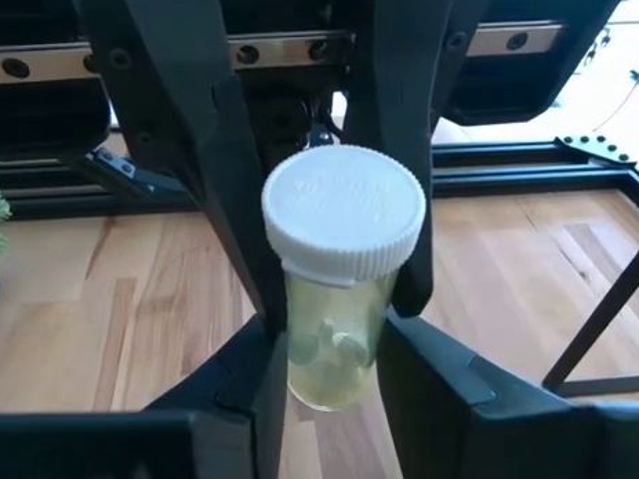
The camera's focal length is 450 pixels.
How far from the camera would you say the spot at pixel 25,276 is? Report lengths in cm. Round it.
36 centimeters.
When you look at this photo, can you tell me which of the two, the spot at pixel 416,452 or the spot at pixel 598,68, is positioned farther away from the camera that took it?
The spot at pixel 598,68.
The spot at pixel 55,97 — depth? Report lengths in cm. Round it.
11 centimeters.
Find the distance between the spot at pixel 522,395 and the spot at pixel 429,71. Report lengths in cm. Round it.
7 centimeters.
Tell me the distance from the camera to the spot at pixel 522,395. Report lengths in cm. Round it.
6 centimeters.
